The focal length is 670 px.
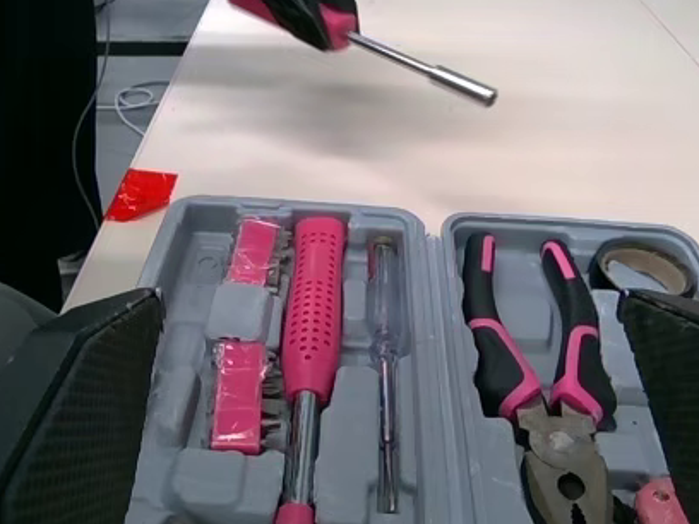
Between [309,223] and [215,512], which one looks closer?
[215,512]

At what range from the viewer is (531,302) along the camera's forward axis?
0.283 metres

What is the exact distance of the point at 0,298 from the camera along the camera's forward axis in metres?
0.391

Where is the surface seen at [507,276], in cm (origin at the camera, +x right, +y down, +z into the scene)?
(6.9, 0.6, 29.4)

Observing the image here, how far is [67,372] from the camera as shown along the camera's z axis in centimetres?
7.1

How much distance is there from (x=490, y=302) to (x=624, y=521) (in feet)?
0.319

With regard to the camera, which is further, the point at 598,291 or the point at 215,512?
the point at 598,291

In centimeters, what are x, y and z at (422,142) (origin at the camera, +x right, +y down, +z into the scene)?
(4.3, -7.1, 39.6)

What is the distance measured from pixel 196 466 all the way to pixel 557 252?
180 mm

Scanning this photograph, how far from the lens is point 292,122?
40.6 cm

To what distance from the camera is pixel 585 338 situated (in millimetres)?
258

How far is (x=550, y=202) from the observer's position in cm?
35.8

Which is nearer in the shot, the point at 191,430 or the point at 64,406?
the point at 64,406

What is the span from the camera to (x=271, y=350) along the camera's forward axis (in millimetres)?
256

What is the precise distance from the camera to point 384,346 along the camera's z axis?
26.2cm

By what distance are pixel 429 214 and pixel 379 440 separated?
14.6cm

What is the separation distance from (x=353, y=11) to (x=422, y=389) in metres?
0.211

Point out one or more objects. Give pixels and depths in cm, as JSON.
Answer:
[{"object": "thin screwdriver", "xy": [381, 369], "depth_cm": 25.5}]
